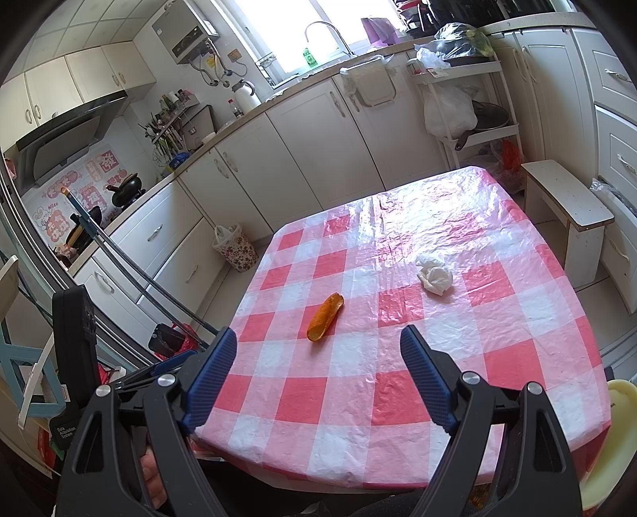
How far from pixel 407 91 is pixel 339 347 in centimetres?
108.0

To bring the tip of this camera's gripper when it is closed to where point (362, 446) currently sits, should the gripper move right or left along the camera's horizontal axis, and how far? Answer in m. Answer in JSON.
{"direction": "right", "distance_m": 0.038}

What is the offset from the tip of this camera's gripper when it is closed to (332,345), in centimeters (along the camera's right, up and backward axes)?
(1.5, -5.8, -15.2)

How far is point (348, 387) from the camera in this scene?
0.750 ft

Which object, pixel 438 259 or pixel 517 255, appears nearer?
pixel 517 255

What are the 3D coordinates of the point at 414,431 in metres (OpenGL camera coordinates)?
(0.082, -0.141, -0.162)

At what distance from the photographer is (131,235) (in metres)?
0.991

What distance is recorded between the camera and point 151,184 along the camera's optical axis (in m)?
1.587

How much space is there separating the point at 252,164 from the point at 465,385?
1.372 m

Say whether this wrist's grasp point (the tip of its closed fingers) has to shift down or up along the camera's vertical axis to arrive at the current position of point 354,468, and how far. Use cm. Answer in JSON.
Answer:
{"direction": "down", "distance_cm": 13.9}

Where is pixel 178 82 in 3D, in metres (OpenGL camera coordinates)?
(-1.087, 1.436, -1.265)

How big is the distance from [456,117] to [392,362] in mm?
883

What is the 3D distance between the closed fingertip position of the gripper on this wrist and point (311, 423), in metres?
0.149

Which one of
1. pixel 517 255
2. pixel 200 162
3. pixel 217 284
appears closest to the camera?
pixel 517 255

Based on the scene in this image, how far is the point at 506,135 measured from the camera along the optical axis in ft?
2.137

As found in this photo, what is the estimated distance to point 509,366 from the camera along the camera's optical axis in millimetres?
155

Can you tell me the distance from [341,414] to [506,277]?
0.233 m

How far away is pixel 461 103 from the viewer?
63.1 centimetres

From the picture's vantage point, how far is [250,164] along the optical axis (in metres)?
1.226

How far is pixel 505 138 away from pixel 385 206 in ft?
2.738

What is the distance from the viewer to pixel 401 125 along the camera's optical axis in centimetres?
94.1

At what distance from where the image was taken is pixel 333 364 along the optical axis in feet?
0.852

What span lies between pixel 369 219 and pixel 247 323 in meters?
0.284

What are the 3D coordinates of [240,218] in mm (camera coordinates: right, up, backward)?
(-496, 303, -1484)

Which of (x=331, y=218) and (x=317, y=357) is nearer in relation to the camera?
(x=317, y=357)

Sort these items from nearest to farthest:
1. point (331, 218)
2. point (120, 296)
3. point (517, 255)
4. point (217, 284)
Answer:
point (517, 255) < point (331, 218) < point (120, 296) < point (217, 284)
